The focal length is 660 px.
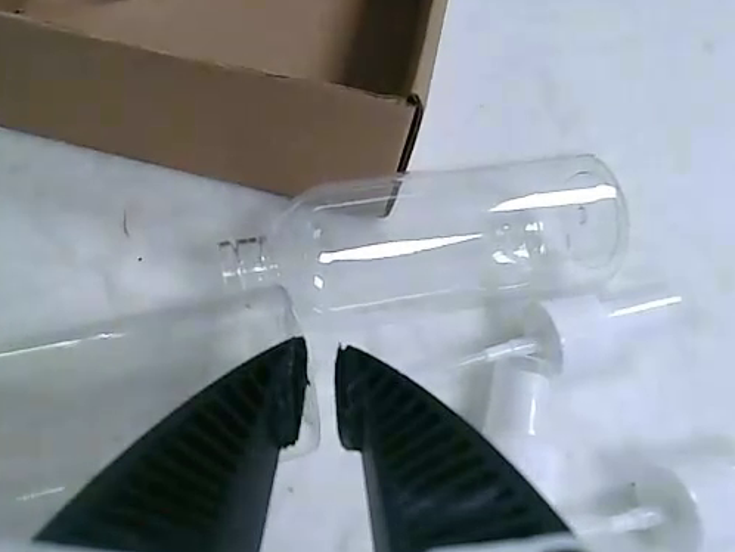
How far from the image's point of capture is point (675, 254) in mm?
229

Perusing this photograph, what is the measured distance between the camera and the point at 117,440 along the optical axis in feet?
0.55

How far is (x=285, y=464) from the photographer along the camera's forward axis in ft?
0.56

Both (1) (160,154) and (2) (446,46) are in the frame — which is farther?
(2) (446,46)

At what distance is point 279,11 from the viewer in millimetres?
255

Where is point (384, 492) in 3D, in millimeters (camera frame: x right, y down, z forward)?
(2, 31, 95)

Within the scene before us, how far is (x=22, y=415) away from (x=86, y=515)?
0.317 ft

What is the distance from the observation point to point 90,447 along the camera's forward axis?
6.51 inches

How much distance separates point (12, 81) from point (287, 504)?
14.1cm

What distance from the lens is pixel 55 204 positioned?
0.20m

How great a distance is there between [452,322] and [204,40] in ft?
0.45

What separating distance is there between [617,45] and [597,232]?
10.2 centimetres

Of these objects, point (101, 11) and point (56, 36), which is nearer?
point (56, 36)

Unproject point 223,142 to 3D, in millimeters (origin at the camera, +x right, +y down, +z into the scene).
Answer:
(-42, -39, 194)

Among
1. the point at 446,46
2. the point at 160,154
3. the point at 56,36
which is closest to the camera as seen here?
the point at 56,36

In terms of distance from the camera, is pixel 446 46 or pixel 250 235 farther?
pixel 446 46

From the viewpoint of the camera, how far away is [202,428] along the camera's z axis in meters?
0.11

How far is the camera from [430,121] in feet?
0.79

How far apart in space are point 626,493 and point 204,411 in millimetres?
126

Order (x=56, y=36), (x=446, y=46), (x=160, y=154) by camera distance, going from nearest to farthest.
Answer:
1. (x=56, y=36)
2. (x=160, y=154)
3. (x=446, y=46)

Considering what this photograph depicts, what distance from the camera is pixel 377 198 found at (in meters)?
0.20

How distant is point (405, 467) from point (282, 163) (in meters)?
0.12

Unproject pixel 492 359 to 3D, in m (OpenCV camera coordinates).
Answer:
(0.036, 0.024, 0.194)
